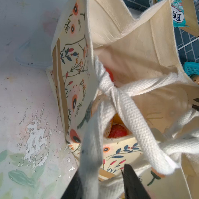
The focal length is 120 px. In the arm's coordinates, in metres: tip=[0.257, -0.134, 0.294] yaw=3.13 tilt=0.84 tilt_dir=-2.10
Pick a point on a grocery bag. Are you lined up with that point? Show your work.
Grocery bag: pixel (133, 55)
Spot straight below the gripper: (51, 142)
Offset right in the image ≈ 0.116 m
Offset up in the image ≈ 0.170 m
Image right, in the arm's axes = (cos(yaw), sin(yaw)) = (cos(3.13), sin(3.13)) = (-1.000, 0.012)
Image up, in the arm's axes = (-sin(yaw), cos(yaw)) = (-0.012, -1.000)
Move = offset right · image right + offset up · image up = 0.116 · (-1.000, 0.012) + 0.170 · (-0.012, -1.000) = (-0.118, -0.169) m
Goal = tip + move = (0.257, -0.134) + (-0.118, -0.169) = (0.139, -0.303) m
Length of the move = √((-0.118)² + (-0.169)²) = 0.206 m
Lined up (within 0.02 m)? 0.206 ≥ 0.02, so no
